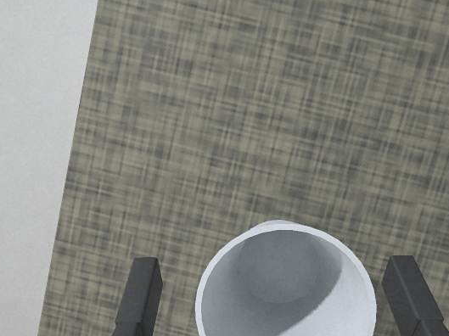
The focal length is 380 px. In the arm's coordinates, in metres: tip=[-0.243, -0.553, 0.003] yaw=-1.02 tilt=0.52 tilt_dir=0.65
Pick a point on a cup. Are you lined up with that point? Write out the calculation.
Cup: pixel (285, 309)
Where the gripper would land: (269, 230)
Gap right in the image: about 0.012 m
Gap up in the image: about -0.068 m
Image right, in the arm's axes = (cos(yaw), sin(yaw)) = (cos(-1.02), sin(-1.02)) = (0.523, -0.852)
Image up, in the arm's axes = (-sin(yaw), cos(yaw)) = (0.852, 0.523)
Move = gap right * image right + gap up * image up = 0.012 * (0.523, -0.852) + (-0.068) * (0.852, 0.523) = (-0.052, -0.046) m
Target = tip + move = (-0.243, -0.553) + (-0.052, -0.046) = (-0.295, -0.599) m
Length of the move = sqrt((-0.052)^2 + (-0.046)^2) = 0.069 m
Lined up (within 0.02 m)? 0.069 >= 0.02, so no
